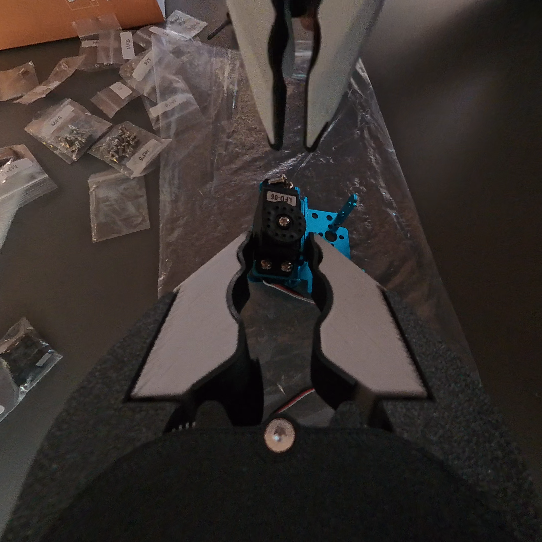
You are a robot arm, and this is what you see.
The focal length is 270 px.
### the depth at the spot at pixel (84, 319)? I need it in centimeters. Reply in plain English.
From the viewpoint of this photo, the spot at pixel (84, 319) is 17.5 cm away.

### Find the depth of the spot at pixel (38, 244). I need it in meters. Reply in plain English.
In this image, the depth of the spot at pixel (38, 244) is roughly 0.194 m.

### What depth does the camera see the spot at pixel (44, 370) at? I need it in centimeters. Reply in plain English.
From the viewpoint of this photo, the spot at pixel (44, 370) is 16.7 cm away.

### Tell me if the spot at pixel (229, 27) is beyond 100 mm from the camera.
Yes

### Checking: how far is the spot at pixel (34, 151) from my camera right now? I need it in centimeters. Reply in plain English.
In camera coordinates, the spot at pixel (34, 151) has a depth of 22.0 cm.

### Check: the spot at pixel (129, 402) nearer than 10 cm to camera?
Yes

